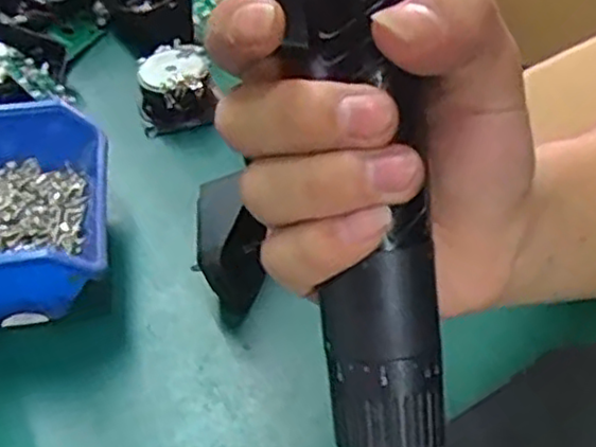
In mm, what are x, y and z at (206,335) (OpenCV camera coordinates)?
(-45, 55, 356)

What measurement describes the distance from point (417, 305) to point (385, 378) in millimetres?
22

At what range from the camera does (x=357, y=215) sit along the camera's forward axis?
0.632 ft

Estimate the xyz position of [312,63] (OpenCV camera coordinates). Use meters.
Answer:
(0.004, -0.043, 0.201)

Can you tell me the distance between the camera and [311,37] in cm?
20.0

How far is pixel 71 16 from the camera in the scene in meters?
0.523

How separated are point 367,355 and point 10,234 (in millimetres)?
229

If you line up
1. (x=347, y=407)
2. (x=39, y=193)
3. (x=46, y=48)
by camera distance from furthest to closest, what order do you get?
(x=46, y=48), (x=39, y=193), (x=347, y=407)

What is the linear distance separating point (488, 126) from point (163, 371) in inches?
7.81

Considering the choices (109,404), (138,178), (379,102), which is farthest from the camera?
(138,178)

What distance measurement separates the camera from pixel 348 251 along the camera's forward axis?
195 mm

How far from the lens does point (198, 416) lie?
0.324 m

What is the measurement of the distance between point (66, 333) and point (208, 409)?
8.6cm

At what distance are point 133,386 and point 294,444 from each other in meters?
0.081

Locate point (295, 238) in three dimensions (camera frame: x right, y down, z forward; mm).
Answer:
(-1, 4, 200)

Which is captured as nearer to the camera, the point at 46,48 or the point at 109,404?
the point at 109,404

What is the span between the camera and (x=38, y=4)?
521mm

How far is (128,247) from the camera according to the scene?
394mm

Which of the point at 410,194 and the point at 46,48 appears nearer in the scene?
the point at 410,194

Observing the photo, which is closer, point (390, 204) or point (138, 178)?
point (390, 204)

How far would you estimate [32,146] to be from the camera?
0.395 meters

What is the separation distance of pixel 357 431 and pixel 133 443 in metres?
0.143

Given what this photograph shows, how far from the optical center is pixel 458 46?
187 mm
